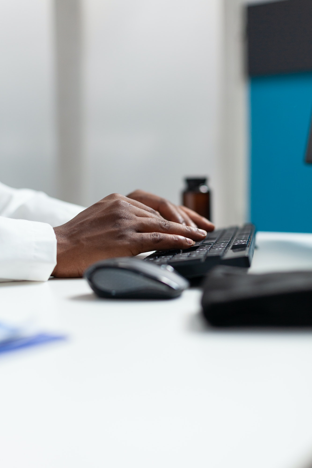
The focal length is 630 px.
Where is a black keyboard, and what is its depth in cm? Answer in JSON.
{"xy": [211, 252], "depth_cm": 69.3}
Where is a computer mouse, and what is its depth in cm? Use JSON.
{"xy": [134, 279], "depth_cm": 60.4}
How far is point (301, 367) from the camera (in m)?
0.476
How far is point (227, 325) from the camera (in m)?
0.541
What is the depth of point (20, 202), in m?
1.014
